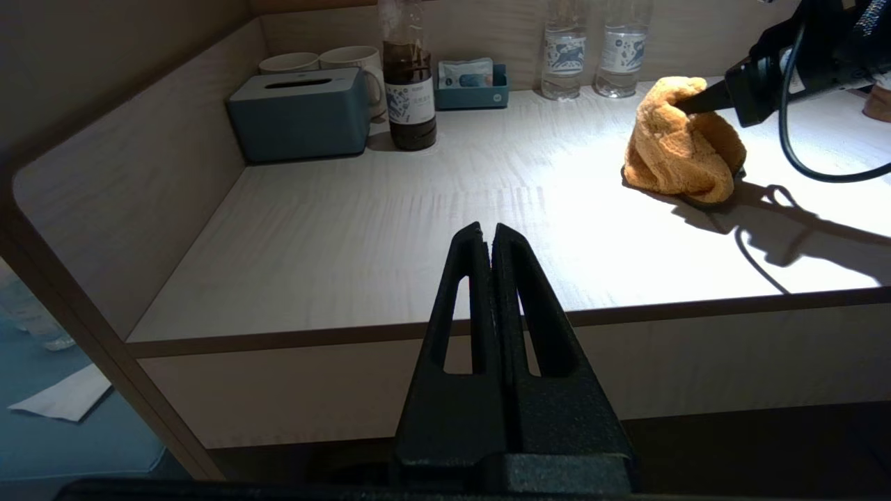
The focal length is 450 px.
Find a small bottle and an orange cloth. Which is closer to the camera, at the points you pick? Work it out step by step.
Small bottle: pixel (564, 26), depth ~ 67.2 cm
Orange cloth: pixel (685, 154), depth ~ 45.7 cm
Compare the depths: 45.7 < 67.2
Closer to the camera: orange cloth
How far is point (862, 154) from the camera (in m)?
0.539
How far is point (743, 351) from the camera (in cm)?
41.3
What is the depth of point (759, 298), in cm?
37.3
